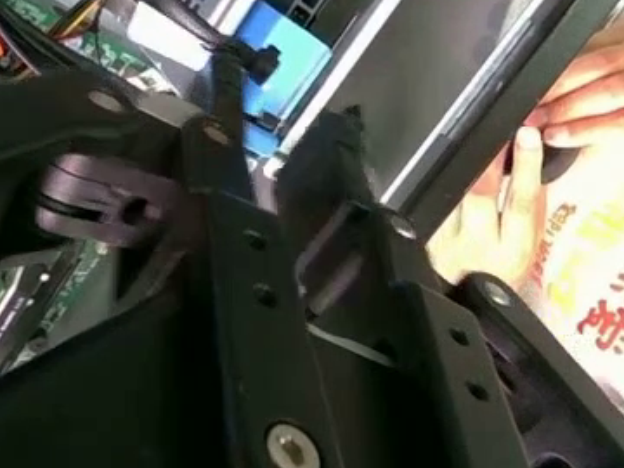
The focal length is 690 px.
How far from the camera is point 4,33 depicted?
22.1cm

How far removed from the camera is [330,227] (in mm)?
129

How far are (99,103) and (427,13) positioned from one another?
198 millimetres

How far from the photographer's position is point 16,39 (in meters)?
0.223

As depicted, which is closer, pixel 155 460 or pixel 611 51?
pixel 155 460

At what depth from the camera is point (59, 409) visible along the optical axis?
64mm

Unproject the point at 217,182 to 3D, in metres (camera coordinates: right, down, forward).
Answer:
(-0.014, -0.008, 0.103)

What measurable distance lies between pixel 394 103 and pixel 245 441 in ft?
0.733

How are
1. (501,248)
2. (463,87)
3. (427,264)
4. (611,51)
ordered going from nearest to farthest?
(427,264)
(463,87)
(611,51)
(501,248)

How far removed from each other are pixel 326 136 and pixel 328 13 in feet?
0.225

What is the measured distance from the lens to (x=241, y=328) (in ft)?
0.249

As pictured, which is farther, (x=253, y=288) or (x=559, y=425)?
(x=559, y=425)

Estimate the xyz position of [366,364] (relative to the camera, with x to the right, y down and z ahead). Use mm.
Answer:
(7, 17, 93)

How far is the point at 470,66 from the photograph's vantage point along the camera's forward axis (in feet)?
0.832

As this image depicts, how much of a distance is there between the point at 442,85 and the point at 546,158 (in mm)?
236

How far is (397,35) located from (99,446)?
0.801 feet

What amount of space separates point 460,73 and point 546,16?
0.133 ft

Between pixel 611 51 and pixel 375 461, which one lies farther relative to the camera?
pixel 611 51

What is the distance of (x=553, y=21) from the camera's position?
0.222m

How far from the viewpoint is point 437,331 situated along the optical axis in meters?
0.094

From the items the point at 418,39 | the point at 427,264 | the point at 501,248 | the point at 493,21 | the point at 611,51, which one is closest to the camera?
the point at 427,264

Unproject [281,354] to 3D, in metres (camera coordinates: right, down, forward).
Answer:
(-0.003, 0.013, 0.076)

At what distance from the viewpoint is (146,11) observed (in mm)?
148
